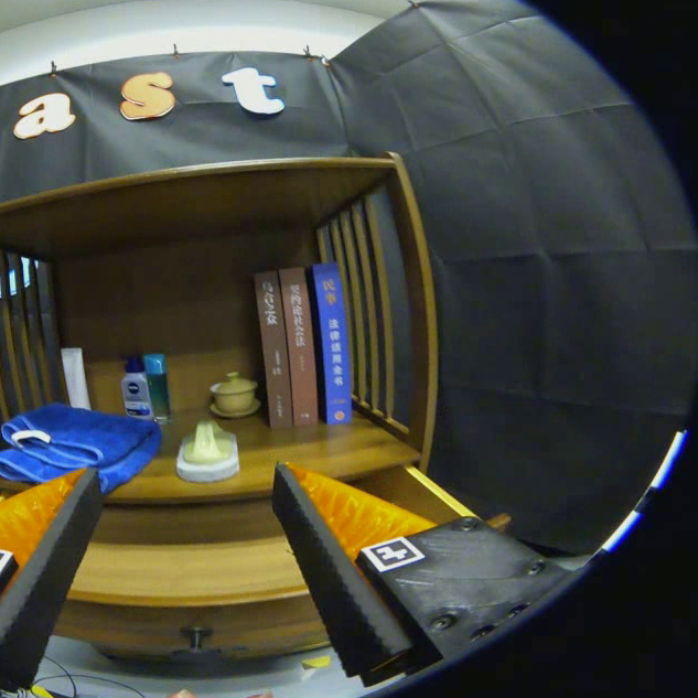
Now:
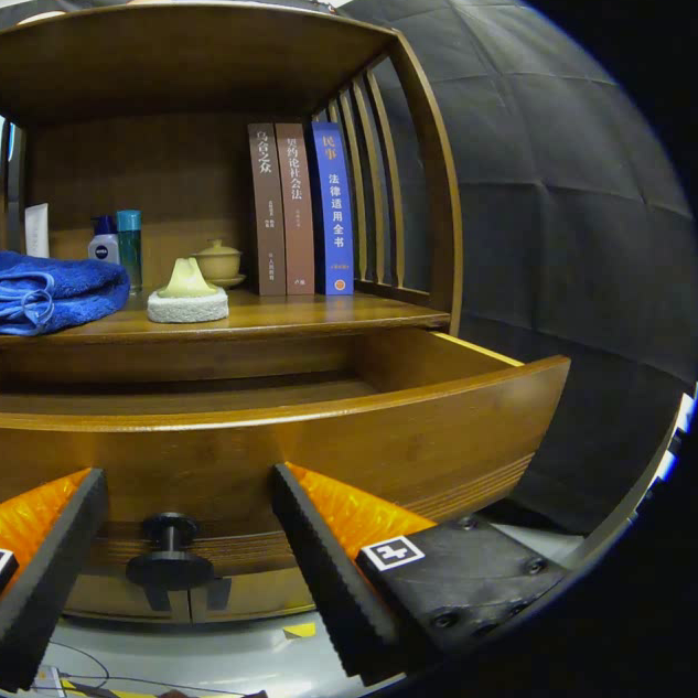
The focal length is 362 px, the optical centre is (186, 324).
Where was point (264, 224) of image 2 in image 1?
[271, 371]
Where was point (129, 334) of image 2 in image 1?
[163, 496]
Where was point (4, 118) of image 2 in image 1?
[29, 258]
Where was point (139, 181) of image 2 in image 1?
[160, 310]
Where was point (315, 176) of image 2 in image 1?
[317, 321]
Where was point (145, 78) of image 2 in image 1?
[154, 226]
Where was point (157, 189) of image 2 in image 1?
[177, 316]
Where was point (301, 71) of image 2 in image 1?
[301, 206]
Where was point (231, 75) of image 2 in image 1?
[234, 216]
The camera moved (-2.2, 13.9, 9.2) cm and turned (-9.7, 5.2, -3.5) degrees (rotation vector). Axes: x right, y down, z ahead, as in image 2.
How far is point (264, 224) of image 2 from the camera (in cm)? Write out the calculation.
Same point in image 1: (271, 371)
Lens distortion: too large to triangulate
Estimated depth ≈ 43.6 cm
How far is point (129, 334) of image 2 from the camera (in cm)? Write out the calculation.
Same point in image 1: (163, 496)
Lens distortion: too large to triangulate
Estimated depth ≈ 27.8 cm
